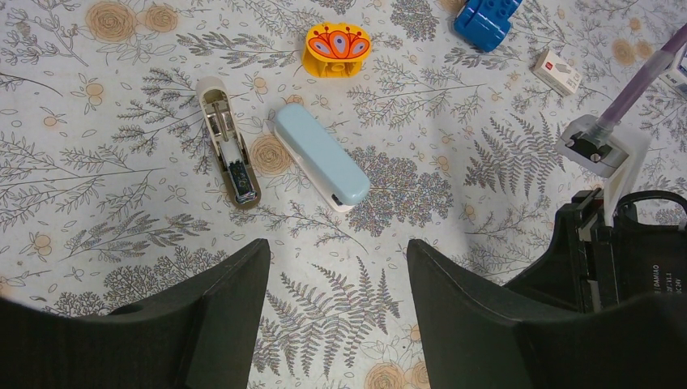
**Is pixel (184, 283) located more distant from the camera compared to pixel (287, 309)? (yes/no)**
No

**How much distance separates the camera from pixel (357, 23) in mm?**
371 millimeters

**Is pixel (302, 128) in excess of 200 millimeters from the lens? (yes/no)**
Yes

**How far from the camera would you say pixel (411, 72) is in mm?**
379 millimeters

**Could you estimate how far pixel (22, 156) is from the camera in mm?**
274 millimeters

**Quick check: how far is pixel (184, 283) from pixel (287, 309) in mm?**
227 millimeters

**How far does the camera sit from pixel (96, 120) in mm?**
292 millimeters

